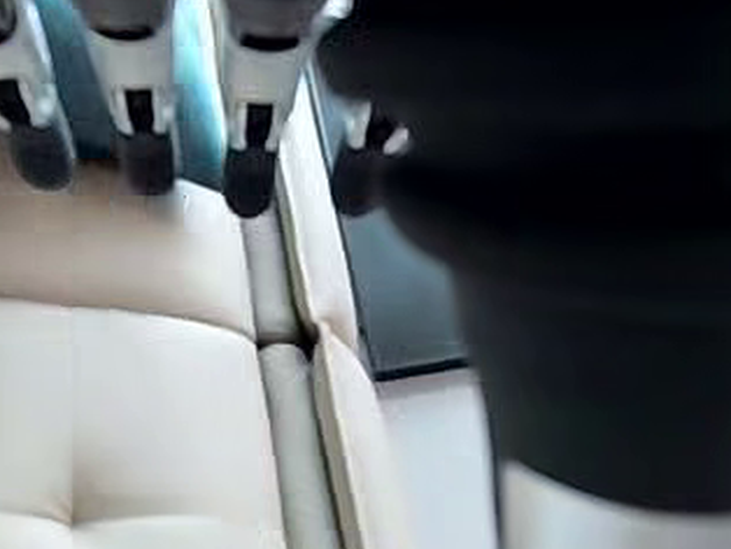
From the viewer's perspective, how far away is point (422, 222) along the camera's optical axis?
6.8 cm

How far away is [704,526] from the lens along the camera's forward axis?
65mm

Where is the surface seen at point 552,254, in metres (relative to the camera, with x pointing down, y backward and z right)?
(-0.001, -0.060, 0.014)

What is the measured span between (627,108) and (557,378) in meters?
0.02

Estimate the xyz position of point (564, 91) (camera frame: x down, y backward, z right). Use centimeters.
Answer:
(-1.3, -5.3, 1.3)

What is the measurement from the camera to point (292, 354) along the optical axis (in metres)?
0.74

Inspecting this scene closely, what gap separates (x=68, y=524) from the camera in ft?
1.57

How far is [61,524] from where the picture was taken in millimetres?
474

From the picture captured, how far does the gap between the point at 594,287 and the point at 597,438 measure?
13 mm

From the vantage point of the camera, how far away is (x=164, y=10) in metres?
0.11

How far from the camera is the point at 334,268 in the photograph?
0.82 m

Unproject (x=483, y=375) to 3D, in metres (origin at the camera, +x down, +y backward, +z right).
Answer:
(0.010, -0.072, 0.011)

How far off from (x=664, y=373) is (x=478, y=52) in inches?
1.14

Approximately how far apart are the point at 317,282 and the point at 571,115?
0.74m

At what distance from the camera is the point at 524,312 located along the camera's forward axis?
0.208ft

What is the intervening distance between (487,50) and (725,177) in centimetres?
2.0

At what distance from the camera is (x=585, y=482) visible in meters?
0.07
